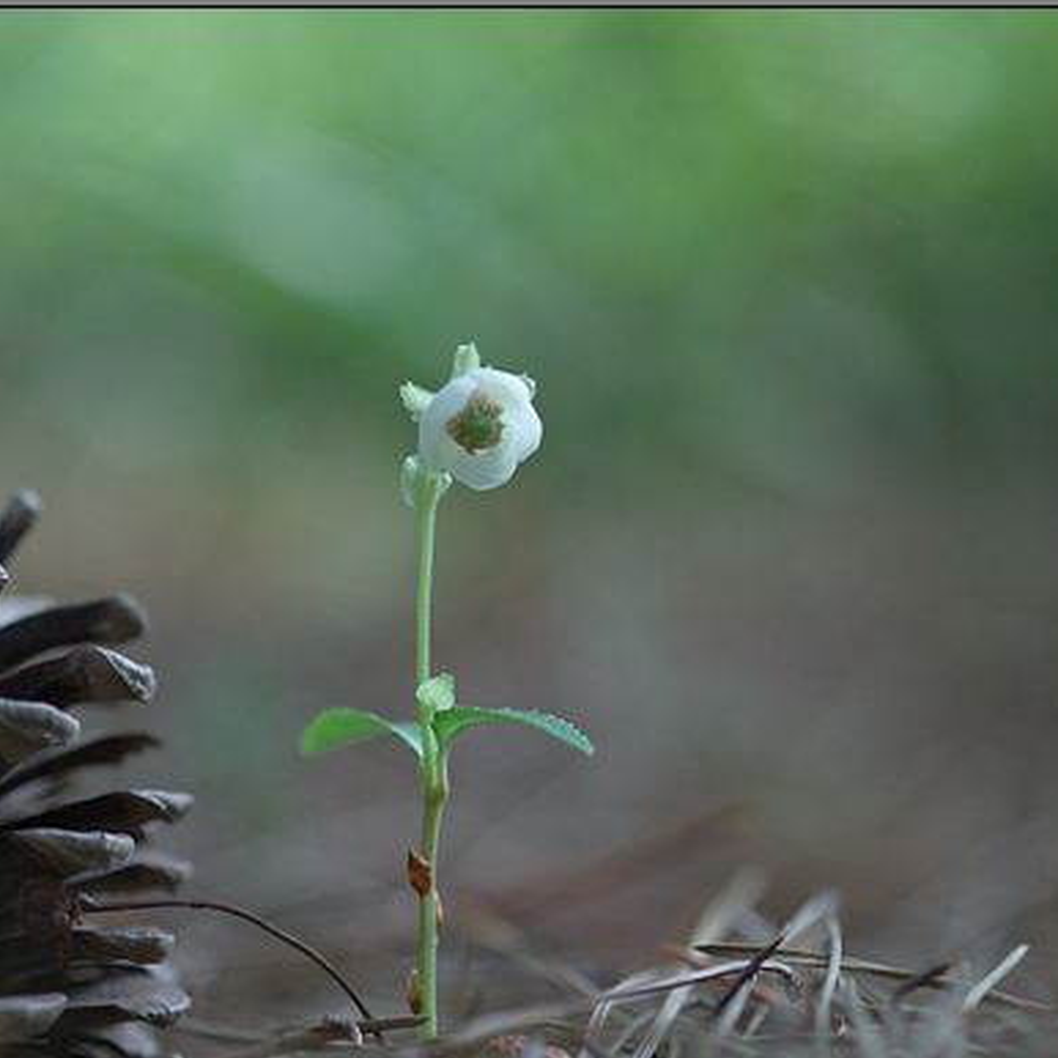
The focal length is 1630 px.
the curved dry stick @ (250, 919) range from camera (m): 0.156
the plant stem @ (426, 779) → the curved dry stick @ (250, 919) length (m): 0.022
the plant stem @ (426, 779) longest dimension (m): 0.051
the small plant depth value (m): 0.148
